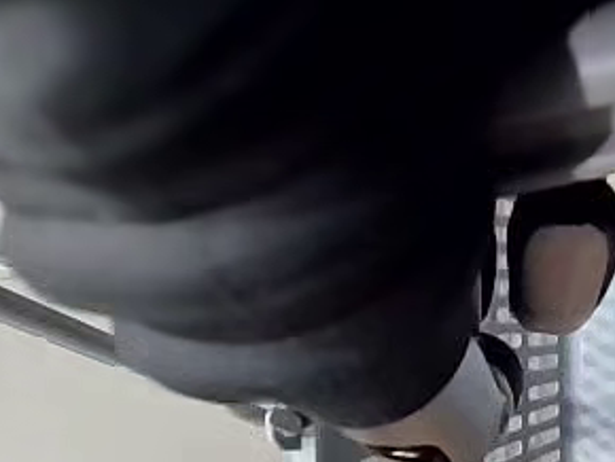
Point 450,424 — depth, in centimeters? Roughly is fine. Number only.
9

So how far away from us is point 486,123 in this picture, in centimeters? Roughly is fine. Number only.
7

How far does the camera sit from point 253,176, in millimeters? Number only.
56

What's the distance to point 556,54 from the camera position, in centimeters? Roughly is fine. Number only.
7

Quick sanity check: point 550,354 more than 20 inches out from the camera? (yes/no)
No

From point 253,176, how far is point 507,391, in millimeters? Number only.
83

